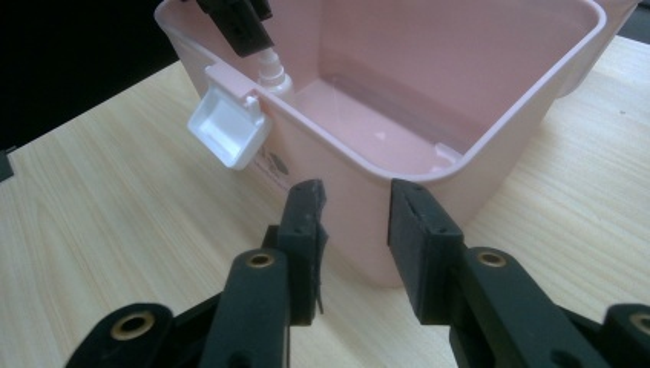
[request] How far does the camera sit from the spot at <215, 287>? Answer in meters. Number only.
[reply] 0.233
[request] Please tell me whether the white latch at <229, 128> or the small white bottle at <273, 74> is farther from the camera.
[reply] small white bottle
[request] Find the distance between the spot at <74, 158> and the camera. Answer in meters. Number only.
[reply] 0.325
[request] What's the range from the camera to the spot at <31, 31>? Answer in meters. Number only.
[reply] 0.460
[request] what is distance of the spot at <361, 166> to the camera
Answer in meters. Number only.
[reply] 0.106
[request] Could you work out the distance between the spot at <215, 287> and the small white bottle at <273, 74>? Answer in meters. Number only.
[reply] 0.165
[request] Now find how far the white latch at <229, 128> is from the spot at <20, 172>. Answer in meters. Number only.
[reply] 0.289
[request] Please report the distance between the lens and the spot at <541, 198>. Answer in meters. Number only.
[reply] 0.246
